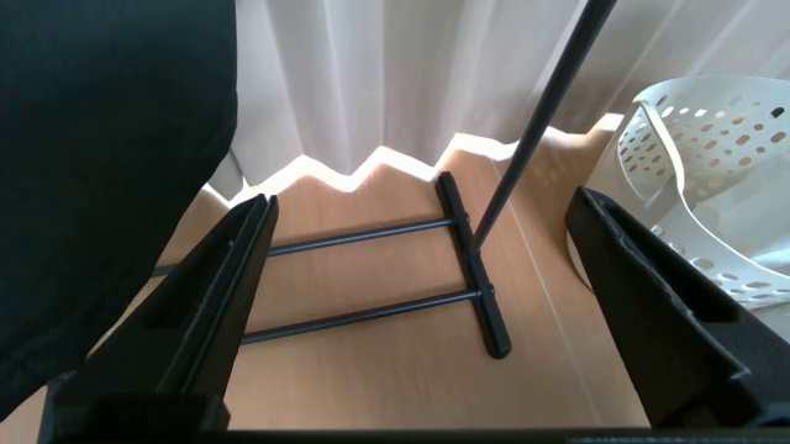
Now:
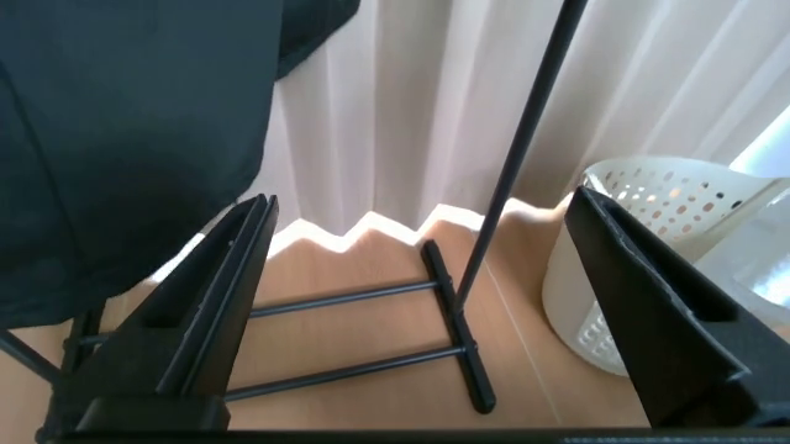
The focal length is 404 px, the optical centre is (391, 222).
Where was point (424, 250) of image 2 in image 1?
[439, 185]
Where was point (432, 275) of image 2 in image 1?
[448, 212]
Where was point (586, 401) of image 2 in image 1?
[608, 347]
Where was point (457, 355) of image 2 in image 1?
[472, 299]
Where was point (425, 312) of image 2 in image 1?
[438, 252]
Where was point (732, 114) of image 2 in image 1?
out of view
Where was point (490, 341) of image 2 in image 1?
[508, 283]
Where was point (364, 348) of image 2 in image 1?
[374, 291]
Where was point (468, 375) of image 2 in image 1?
[483, 320]
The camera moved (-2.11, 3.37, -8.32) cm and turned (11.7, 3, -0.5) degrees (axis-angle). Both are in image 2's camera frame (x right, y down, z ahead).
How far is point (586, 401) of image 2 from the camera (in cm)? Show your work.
In image 1: (608, 347)
Lens distortion: small
Corrected for the turn = (608, 347) rotated by (-11.7, -3, 0.5) degrees = (598, 442)
Disparity in y = 442 - 401 = 41 px
Pixels from centre = 442 - 222 = 220 px
Depth = (focal length * move down - pixels from centre * move ahead) / disparity = (404 * 3.37 - 220 * (-8.32)) / 41 = (1361.48 - (-1830.4)) / 41 = 3191.88 / 41 = 77.9 cm
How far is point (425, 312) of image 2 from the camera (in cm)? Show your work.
In image 1: (438, 252)
Lens distortion: small
Corrected for the turn = (438, 252) rotated by (-11.7, -3, 0.5) degrees = (417, 337)
Disparity in y = 337 - 312 = 25 px
Pixels from centre = 337 - 222 = 115 px
Depth = (focal length * move down - pixels from centre * move ahead) / disparity = (404 * 3.37 - 115 * (-8.32)) / 25 = (1361.48 - (-956.8)) / 25 = 2318.28 / 25 = 92.7 cm
